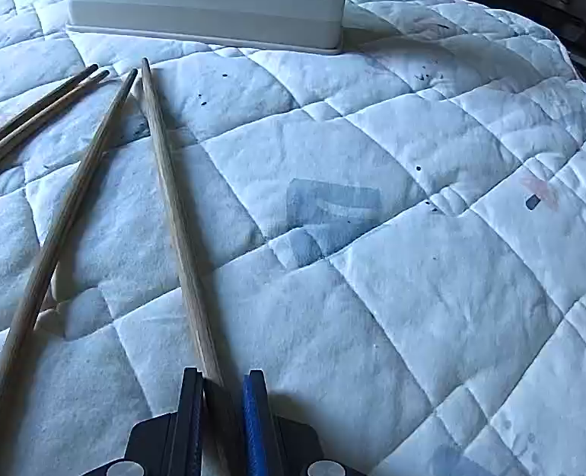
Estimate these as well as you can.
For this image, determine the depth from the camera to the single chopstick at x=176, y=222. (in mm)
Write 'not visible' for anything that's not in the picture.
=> About 163mm from the camera.
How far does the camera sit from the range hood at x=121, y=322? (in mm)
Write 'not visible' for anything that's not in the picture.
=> not visible
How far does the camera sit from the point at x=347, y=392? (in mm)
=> Somewhere near 132mm.
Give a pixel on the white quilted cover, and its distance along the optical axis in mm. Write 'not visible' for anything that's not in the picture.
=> x=447, y=205, 197mm
